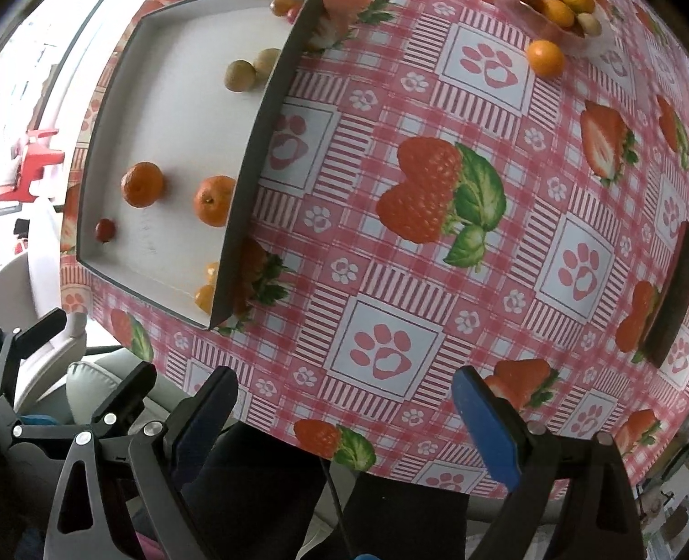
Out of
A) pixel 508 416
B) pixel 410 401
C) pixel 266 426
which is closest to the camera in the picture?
pixel 508 416

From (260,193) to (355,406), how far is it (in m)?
0.192

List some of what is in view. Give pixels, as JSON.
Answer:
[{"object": "loose small orange fruit", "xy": [545, 57]}]

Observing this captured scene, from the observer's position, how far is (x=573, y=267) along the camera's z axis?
171mm

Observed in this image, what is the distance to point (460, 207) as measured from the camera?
18.1 centimetres

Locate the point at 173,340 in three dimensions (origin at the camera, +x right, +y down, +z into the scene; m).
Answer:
(-0.175, 0.060, 0.245)

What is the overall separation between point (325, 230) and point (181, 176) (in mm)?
141

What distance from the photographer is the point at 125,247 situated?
0.752ft

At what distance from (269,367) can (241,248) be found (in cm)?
10.4

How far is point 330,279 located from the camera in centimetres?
20.7

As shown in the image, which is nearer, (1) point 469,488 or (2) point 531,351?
(2) point 531,351

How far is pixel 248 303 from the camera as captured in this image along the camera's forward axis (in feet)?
0.729

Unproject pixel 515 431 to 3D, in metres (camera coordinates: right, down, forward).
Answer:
(0.053, 0.046, 0.066)

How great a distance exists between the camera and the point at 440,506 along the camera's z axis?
10.51 inches

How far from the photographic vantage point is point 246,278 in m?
0.218

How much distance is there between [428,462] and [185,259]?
30.0 centimetres

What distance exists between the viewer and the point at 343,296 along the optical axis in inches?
8.21

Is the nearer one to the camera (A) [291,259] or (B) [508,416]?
(B) [508,416]
